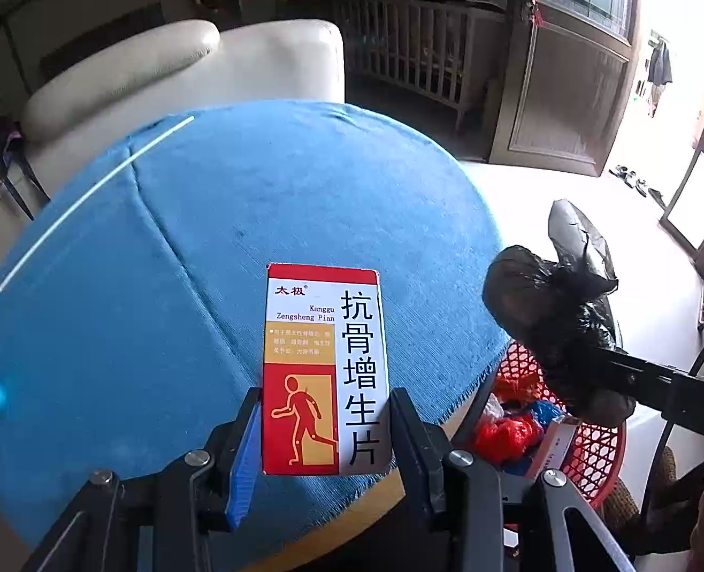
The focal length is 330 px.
- Next, the distance between point (426, 460) and point (62, 381). Answer in cm.
= 36.9
- Depth to point (500, 70), please. Answer in cm.
= 125.0
- Depth reading at point (356, 490), in cm?
= 19.8
- point (345, 38) vs point (469, 67), which is further away
= point (345, 38)
- Give an estimate of the distance between point (356, 490) and point (469, 67). Answer in cm.
= 195.2
- I need to know: is point (62, 381) nearer the camera than point (240, 558) is? Write 1 for yes and 0 for no.
= 0
- How far away does point (426, 460) sit from the point where this was shot, in cm?
= 7.5
- Quick check: how far is point (500, 70) from point (240, 558), in cm?
= 186.3
